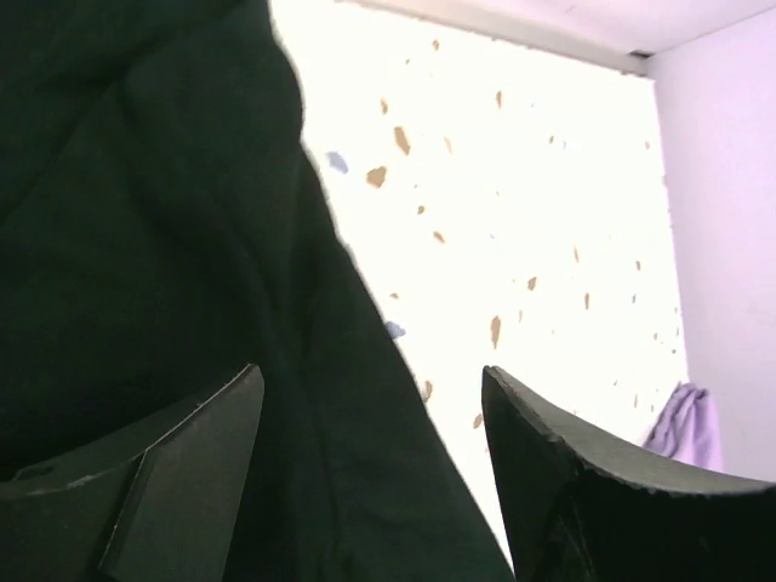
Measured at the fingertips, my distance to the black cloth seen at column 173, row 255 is 80 millimeters.
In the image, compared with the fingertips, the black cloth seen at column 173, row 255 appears higher.
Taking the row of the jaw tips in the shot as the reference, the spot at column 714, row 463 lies below it.
